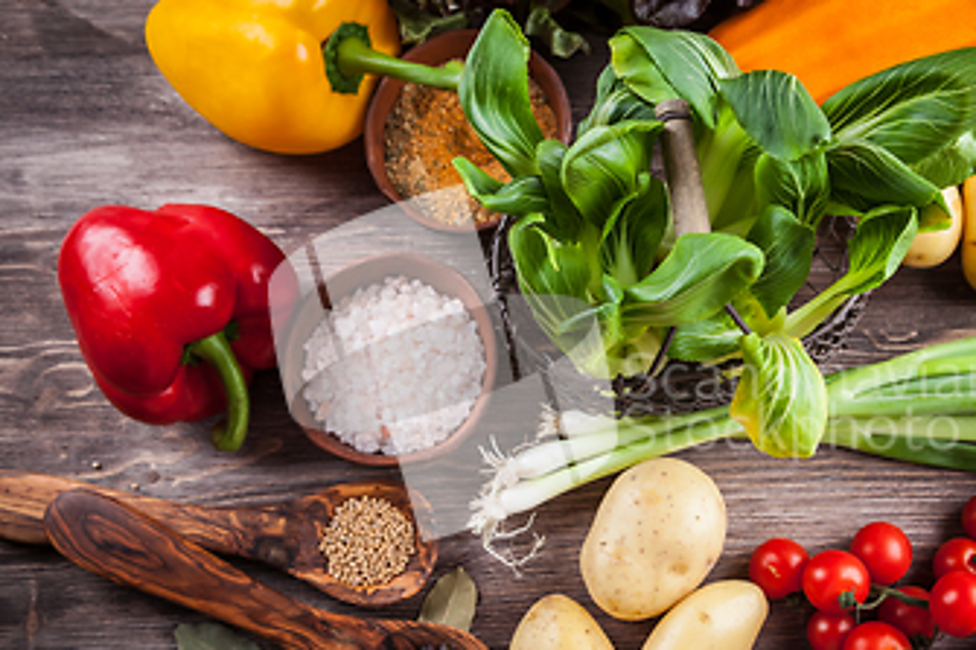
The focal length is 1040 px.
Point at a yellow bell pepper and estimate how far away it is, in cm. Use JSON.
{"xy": [269, 42], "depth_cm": 44.1}
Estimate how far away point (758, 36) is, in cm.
46.9
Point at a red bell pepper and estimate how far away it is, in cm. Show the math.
Position in the image: (173, 310)
Edge pixels: (112, 205), (243, 441)
Size in pixels = √((243 - 112)² + (441 - 205)²) = 270 px
True size ≈ 11.2 cm
Distance = focal length · true size / size in pixels = 1040 · 11.2 / 270 = 43.1 cm
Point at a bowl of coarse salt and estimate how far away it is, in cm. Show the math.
Position in the image: (391, 359)
Edge pixels: (301, 424), (479, 295)
Size in pixels = √((479 - 301)² + (424 - 295)²) = 220 px
True size ≈ 9.5 cm
Distance = focal length · true size / size in pixels = 1040 · 9.5 / 220 = 44.9 cm
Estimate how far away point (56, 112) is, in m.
0.50
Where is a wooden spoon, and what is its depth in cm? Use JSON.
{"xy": [219, 529], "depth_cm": 45.8}
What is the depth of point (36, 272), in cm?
48.9
